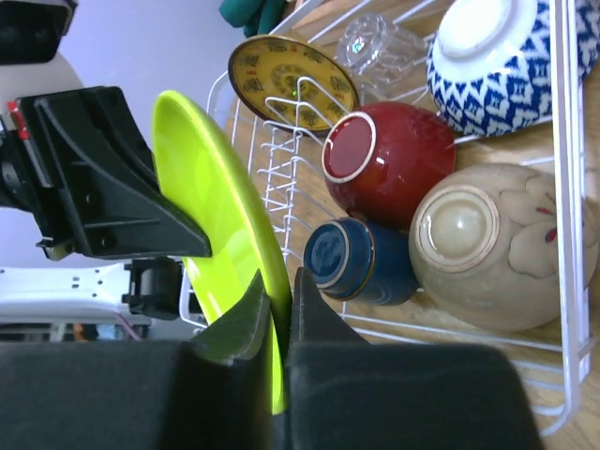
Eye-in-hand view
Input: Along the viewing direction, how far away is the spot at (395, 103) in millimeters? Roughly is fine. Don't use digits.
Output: two hundred ninety-seven millimetres
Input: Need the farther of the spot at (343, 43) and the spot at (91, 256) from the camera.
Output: the spot at (343, 43)
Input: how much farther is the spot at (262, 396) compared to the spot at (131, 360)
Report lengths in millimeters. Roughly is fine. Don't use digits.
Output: thirty-seven millimetres
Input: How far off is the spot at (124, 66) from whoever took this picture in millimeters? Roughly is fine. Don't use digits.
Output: six hundred fifty millimetres
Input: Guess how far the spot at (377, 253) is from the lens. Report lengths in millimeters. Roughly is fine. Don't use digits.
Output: two hundred sixty-two millimetres
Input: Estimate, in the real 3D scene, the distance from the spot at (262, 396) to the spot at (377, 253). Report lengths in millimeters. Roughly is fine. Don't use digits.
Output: two hundred two millimetres
